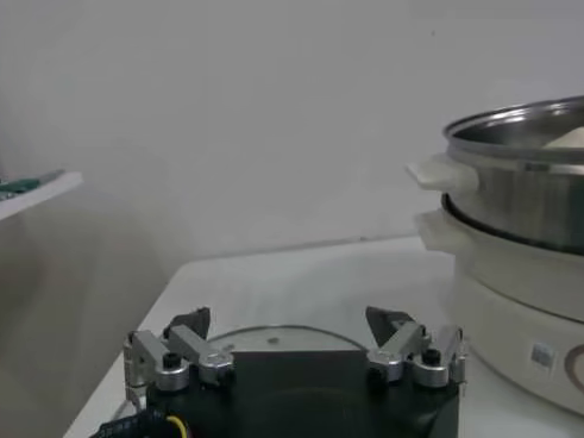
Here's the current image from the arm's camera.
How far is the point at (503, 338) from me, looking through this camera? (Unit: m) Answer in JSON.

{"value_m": 0.349}

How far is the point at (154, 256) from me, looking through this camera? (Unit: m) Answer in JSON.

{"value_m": 0.759}

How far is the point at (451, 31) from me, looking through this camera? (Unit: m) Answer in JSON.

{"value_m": 0.604}

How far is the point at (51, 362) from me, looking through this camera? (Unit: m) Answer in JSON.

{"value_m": 0.861}

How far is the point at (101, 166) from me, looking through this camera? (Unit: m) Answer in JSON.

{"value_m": 0.709}

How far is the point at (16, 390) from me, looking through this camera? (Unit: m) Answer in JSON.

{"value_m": 0.897}

